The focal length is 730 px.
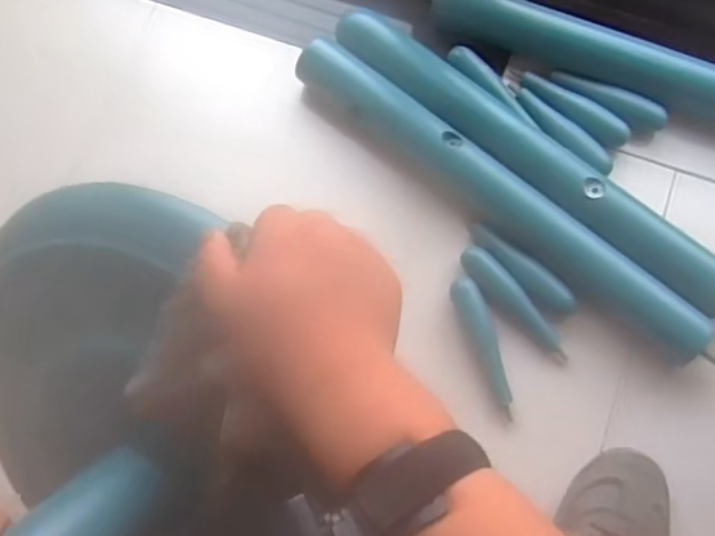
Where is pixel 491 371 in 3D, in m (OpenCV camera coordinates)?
(0.126, 0.098, 0.681)

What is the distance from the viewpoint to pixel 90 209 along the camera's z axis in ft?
1.58

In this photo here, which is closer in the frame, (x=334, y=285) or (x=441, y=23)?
(x=334, y=285)

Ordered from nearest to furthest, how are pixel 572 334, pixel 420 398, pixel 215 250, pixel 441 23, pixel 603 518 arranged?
pixel 420 398 → pixel 215 250 → pixel 603 518 → pixel 572 334 → pixel 441 23

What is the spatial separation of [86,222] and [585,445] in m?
0.48

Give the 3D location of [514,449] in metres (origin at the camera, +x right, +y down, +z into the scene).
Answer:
(0.148, 0.171, 0.679)

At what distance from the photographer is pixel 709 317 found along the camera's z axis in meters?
0.67

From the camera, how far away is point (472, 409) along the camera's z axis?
0.68 m

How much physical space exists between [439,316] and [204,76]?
0.38 m

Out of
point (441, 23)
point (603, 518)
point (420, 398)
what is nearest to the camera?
point (420, 398)

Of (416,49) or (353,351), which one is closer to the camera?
(353,351)

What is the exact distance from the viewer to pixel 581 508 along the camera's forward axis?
629 millimetres

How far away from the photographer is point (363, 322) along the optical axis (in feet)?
1.15

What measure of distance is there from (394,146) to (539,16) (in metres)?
0.23

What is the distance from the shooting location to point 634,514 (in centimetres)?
61.7

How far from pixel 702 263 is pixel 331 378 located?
1.551ft

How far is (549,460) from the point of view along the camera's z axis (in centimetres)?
68.0

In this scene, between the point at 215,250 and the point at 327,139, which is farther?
the point at 327,139

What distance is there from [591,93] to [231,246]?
0.49 m

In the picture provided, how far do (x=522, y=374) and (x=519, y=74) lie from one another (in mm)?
321

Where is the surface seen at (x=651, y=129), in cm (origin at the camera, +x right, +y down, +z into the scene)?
(30.0, -14.2, 72.9)

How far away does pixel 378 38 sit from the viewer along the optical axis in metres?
0.75

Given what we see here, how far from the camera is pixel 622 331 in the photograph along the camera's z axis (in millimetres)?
670
